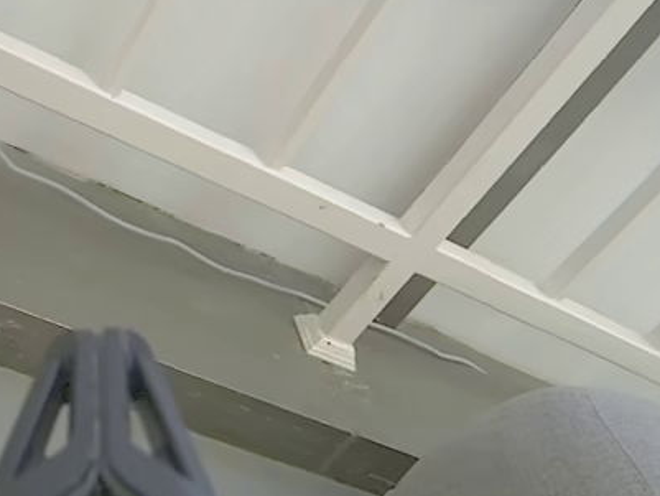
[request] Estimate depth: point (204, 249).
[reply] Approximately 1067 millimetres.
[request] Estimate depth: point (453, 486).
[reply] Approximately 715 millimetres.
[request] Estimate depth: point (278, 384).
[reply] Approximately 916 millimetres.
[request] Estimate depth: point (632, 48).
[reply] Approximately 1130 millimetres.
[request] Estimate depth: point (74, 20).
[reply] Approximately 975 millimetres.
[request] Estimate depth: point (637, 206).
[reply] Approximately 1046 millimetres.
